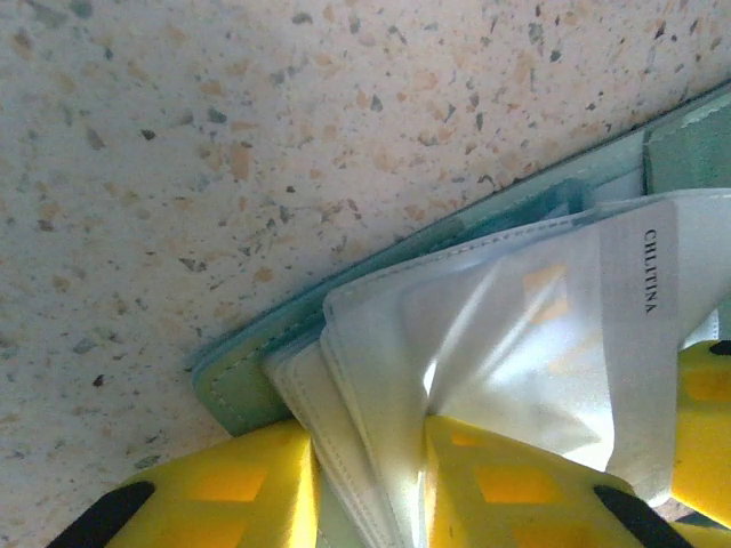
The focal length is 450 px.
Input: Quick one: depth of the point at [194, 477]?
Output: Looks like 66 millimeters.
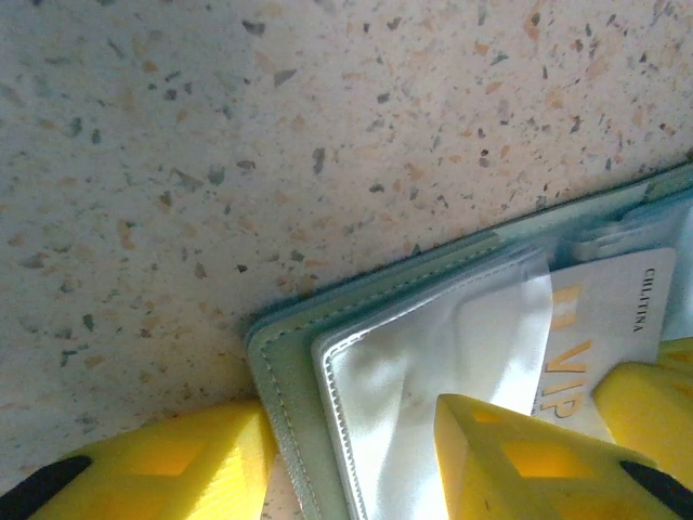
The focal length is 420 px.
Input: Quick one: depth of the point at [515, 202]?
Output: Looks like 94 millimeters.
